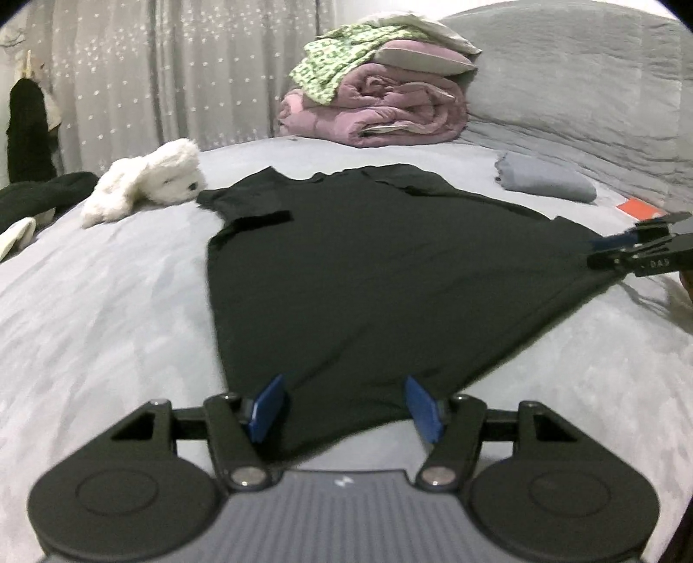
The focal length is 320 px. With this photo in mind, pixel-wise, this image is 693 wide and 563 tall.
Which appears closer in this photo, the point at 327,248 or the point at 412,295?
the point at 412,295

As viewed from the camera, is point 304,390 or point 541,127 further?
point 541,127

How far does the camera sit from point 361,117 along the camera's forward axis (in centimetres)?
89.1

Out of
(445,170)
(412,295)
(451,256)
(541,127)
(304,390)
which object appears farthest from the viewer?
(541,127)

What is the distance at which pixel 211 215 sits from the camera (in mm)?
409

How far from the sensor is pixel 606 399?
13.1 cm

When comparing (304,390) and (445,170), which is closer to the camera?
(304,390)

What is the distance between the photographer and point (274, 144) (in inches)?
43.78

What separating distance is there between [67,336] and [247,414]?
0.698 ft

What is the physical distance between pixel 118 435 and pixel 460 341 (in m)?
0.172

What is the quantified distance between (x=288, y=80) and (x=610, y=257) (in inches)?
96.57

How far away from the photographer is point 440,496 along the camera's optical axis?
5.4 centimetres

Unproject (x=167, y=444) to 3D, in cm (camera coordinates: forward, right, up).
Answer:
(6.6, -4.3, -3.4)

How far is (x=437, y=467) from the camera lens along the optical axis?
0.063 metres

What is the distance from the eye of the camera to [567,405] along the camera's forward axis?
0.133 m

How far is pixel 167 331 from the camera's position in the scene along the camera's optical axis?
199mm

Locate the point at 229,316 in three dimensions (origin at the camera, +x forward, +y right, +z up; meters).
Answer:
(0.207, -0.076, -0.007)

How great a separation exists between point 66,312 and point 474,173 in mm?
709

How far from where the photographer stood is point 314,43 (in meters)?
0.985

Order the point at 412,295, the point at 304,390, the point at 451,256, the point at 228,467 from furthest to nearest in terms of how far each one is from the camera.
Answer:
1. the point at 451,256
2. the point at 412,295
3. the point at 304,390
4. the point at 228,467

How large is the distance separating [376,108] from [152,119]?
1752 millimetres

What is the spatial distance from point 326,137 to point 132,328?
106.2cm

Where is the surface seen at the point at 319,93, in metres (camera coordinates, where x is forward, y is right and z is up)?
(0.960, -0.083, 0.742)
